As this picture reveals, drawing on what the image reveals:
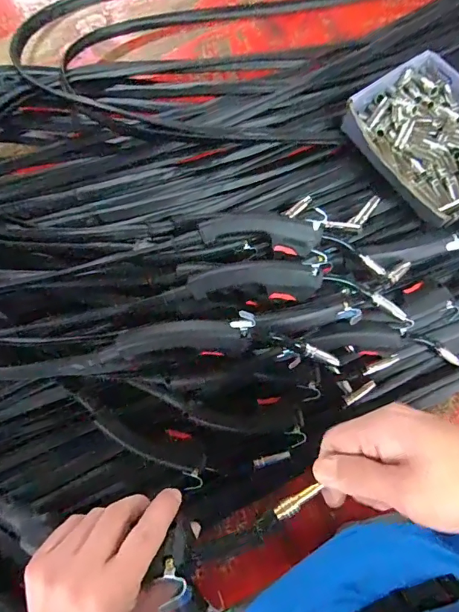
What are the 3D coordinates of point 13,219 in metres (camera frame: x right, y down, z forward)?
(-0.339, -0.136, 0.689)

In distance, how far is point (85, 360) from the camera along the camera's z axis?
1.972 feet

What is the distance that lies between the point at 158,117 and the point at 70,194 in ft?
0.644

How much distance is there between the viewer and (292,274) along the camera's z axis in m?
0.540

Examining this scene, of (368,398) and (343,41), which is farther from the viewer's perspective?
(343,41)

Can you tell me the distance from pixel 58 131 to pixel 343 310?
0.577m

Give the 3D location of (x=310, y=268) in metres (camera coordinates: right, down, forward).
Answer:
(0.100, -0.046, 0.538)

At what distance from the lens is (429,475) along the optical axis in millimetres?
270

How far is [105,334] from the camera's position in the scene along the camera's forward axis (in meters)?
0.616

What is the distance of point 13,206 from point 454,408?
0.755 m

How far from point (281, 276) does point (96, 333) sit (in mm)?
272

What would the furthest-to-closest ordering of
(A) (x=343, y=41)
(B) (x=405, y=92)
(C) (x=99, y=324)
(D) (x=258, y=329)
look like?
(A) (x=343, y=41), (B) (x=405, y=92), (C) (x=99, y=324), (D) (x=258, y=329)

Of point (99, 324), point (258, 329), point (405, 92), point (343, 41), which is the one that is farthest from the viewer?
point (343, 41)

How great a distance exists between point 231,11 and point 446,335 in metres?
0.750

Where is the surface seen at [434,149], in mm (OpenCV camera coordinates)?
(319, -244, 682)

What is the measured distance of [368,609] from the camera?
0.359 meters

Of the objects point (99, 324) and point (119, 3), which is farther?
point (119, 3)

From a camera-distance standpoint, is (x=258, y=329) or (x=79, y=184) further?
(x=79, y=184)

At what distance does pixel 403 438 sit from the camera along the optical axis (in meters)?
0.281

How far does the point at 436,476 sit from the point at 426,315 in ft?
1.355

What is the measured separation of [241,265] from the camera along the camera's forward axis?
558 mm

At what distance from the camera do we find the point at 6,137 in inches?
29.50

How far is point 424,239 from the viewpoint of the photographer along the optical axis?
2.131ft
